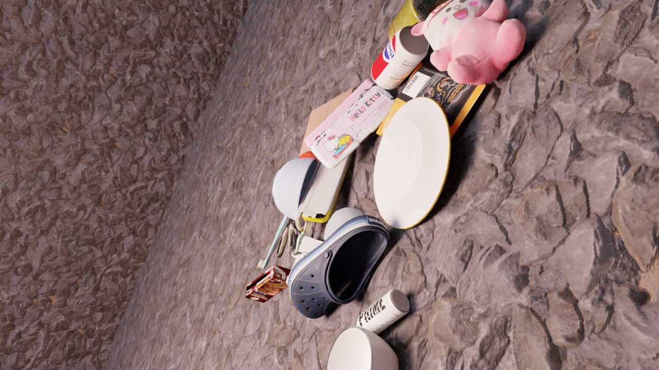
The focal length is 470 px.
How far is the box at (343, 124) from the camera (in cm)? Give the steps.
Edges: (316, 158), (386, 90)
Real span ≈ 20.9 cm
Span in pixels = √((386 - 316)² + (158 - 90)²) = 98 px
Depth = focal length × real span / span in pixels = 470 × 20.9 / 98 = 100.2 cm
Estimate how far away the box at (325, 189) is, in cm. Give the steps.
Edges: (346, 157), (308, 235)
Real span ≈ 19.1 cm
Span in pixels = √((346 - 308)² + (235 - 157)²) = 87 px
Depth = focal length × real span / span in pixels = 470 × 19.1 / 87 = 103.2 cm
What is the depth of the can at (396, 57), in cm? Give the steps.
Edges: (421, 35), (381, 87)
Real span ≈ 12.9 cm
Span in pixels = √((421 - 381)² + (87 - 35)²) = 66 px
Depth = focal length × real span / span in pixels = 470 × 12.9 / 66 = 91.9 cm
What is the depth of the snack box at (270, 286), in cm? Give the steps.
Edges: (248, 298), (289, 269)
Real span ≈ 12.0 cm
Span in pixels = √((289 - 248)² + (298 - 269)²) = 50 px
Depth = focal length × real span / span in pixels = 470 × 12.0 / 50 = 112.8 cm
